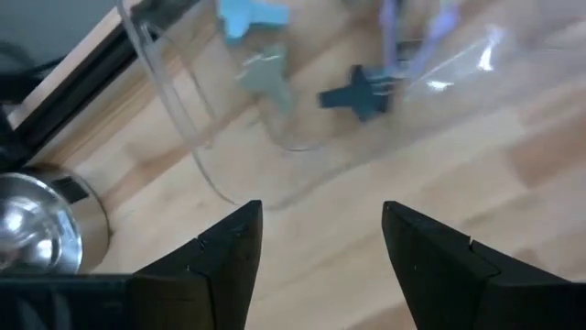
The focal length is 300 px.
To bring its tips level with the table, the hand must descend 14.8 centimeters.
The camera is 25.1 centimeters above the table.
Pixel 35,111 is 1.6 centimeters above the table.
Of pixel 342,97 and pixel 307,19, pixel 342,97 is higher.
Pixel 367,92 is 4.5 centimeters above the table.
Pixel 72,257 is 3.2 centimeters above the table.
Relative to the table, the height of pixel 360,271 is 0.0 centimeters.
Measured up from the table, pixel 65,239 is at 3.4 centimeters.
